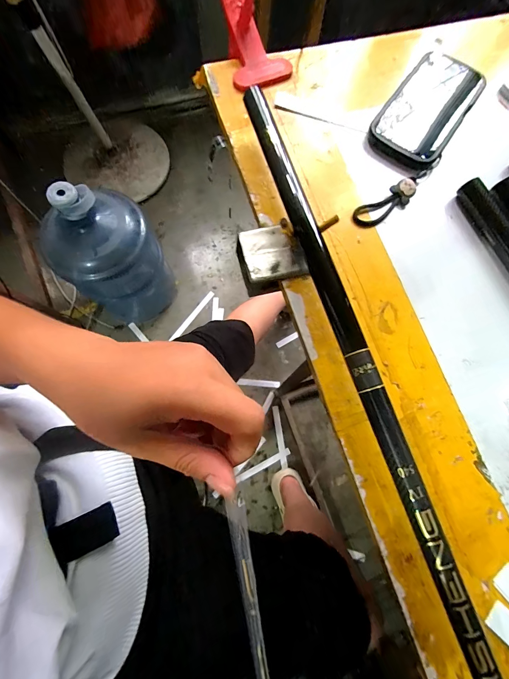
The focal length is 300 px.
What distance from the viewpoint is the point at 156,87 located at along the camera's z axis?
120.3 cm

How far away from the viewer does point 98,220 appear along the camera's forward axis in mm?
700

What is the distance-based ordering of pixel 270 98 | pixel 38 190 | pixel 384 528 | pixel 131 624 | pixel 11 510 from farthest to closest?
pixel 38 190 → pixel 270 98 → pixel 131 624 → pixel 384 528 → pixel 11 510

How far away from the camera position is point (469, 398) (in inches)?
10.48

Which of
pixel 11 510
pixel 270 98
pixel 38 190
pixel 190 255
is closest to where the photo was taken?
pixel 11 510

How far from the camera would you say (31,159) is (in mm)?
1181

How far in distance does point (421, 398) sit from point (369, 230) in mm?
172

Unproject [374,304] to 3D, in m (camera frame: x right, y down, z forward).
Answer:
(0.116, -0.034, 0.285)

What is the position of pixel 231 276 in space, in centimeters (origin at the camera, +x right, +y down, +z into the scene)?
(-8.2, -22.5, 106.6)

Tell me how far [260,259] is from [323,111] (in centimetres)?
20.9

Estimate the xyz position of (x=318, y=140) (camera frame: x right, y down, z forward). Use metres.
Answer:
(0.072, -0.223, 0.332)

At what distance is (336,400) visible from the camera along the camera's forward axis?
26.1cm

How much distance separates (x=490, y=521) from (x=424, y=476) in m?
0.06

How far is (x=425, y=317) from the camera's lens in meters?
0.28

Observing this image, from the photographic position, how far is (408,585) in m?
0.23

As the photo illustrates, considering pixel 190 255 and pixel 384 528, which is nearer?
pixel 384 528

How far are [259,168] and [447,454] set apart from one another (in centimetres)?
32.8

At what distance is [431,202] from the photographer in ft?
1.05

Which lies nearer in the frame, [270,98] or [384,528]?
[384,528]

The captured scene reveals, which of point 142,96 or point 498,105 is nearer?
point 498,105

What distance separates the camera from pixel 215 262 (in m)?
1.09

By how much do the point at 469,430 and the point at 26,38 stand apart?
4.288ft

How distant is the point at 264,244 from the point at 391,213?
0.14 metres
